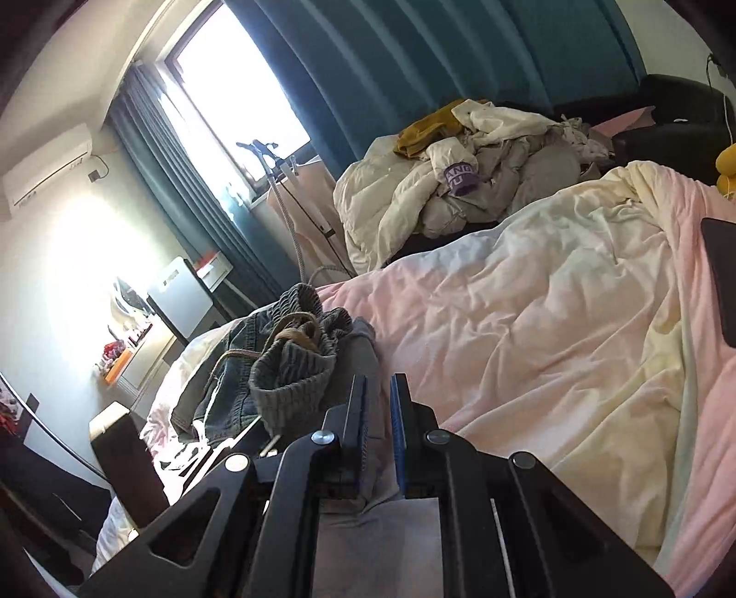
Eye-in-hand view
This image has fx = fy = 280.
Operator: I'd like the distance from the camera to pixel (295, 87). In centimeters, please. Answer in JSON.
Robot: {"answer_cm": 96.4}
Operator: I'd like the distance from the camera to pixel (173, 285). In centimeters, please. Answer in JSON.
Robot: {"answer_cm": 115.1}
Operator: I'd like the distance from the camera to pixel (331, 145). In centimeters, please. Answer in JSON.
Robot: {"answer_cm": 115.4}
Operator: I'd like the distance from the camera to pixel (451, 167). In centimeters, please. Answer in JSON.
Robot: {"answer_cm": 67.5}
Operator: I'd like the distance from the camera to pixel (503, 91). In centimeters, please. Answer in JSON.
Robot: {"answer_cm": 83.2}
Operator: I'd like the distance from the camera to pixel (313, 481). In centimeters, please. Answer in JSON.
Robot: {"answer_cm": 6.3}
